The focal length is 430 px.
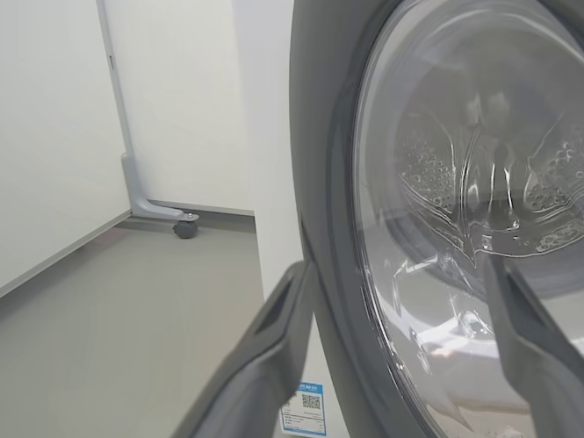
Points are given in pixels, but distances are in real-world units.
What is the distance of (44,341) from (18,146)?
1.349ft

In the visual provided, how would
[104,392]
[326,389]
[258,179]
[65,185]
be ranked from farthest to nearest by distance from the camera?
[65,185] > [104,392] > [326,389] > [258,179]

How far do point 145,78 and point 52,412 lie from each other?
78.6cm

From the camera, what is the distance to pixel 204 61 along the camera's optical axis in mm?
1115

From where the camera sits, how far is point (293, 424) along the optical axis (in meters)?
0.640

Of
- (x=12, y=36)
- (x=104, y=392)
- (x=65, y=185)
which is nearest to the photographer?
(x=104, y=392)

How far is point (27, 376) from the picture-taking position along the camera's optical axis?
85.0 centimetres

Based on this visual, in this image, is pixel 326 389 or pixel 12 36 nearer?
pixel 326 389

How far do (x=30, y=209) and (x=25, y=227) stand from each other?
0.041 m

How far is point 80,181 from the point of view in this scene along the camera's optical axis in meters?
1.181

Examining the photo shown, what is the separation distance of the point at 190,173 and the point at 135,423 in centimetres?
69.8

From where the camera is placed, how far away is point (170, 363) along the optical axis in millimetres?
850

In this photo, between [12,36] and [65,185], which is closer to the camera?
[12,36]

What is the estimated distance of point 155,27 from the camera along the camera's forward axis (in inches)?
44.19

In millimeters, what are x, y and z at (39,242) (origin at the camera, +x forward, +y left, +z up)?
(1106, 560, -54)

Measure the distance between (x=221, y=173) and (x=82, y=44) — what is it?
42.9 cm

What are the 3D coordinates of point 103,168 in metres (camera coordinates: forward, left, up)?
(1.236, 0.475, 0.131)

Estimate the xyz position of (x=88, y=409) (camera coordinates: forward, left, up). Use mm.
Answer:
(770, 323, -308)

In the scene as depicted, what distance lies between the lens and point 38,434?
733 millimetres

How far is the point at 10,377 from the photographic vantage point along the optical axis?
2.791 feet

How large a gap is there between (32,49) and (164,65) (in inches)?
10.46

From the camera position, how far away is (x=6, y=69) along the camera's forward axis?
0.975m
